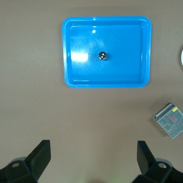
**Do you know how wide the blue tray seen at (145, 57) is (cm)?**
around 33.6 cm

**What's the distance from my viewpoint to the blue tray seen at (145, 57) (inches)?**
around 22.7 in

